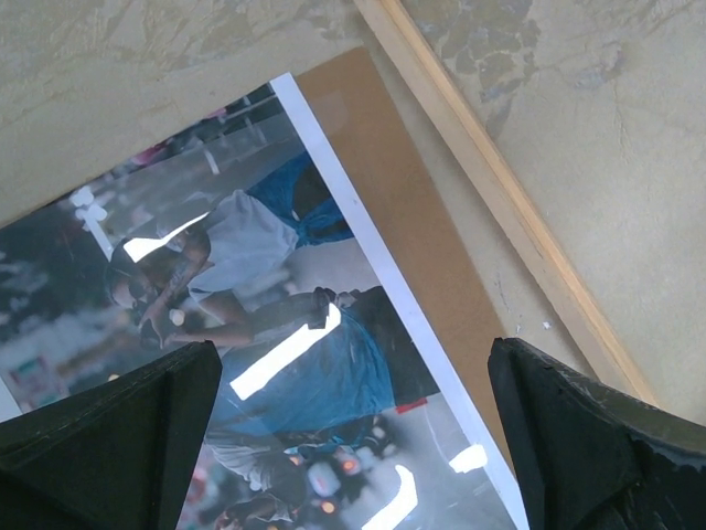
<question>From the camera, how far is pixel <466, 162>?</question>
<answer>Around 33.9 centimetres.</answer>
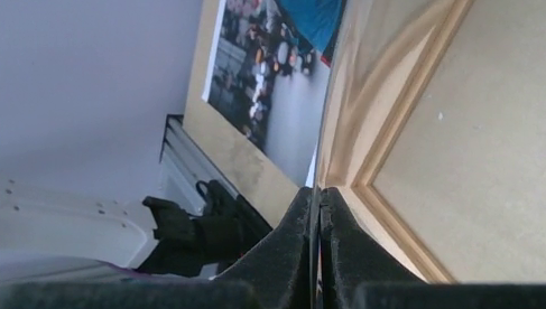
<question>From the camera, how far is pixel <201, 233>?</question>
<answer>Around 62.3 centimetres.</answer>
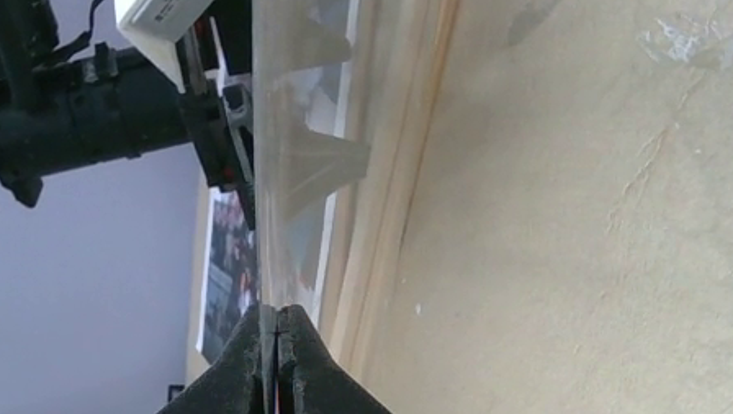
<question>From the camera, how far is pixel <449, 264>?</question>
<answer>Around 35.9 centimetres.</answer>
